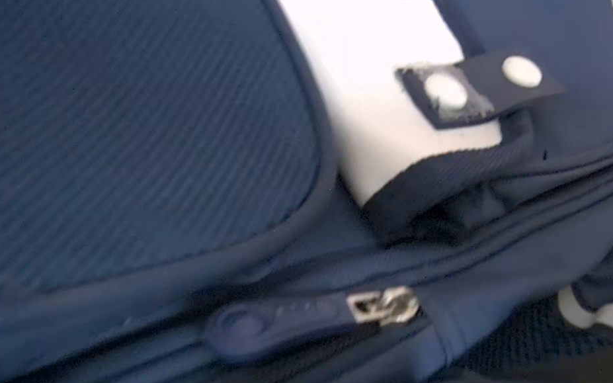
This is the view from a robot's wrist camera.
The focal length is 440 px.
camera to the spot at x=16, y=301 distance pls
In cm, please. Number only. 7.7
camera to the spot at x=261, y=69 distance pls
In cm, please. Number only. 12.3
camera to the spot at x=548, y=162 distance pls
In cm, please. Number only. 14.5
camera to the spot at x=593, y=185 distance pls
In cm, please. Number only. 15.4
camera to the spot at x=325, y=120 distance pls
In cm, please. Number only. 12.1
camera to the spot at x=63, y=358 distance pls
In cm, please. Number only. 8.5
